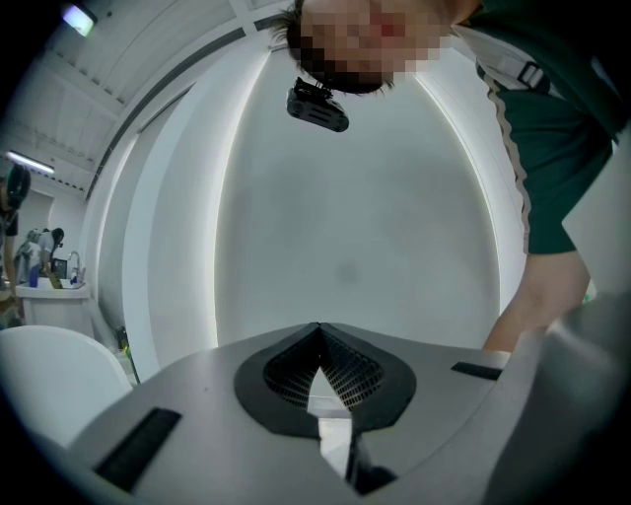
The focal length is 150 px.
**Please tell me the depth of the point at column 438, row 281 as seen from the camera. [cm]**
approx. 26.2 cm

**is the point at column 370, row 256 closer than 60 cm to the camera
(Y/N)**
Y

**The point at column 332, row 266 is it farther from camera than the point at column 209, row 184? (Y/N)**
N

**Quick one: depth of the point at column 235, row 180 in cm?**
approx. 37.1 cm

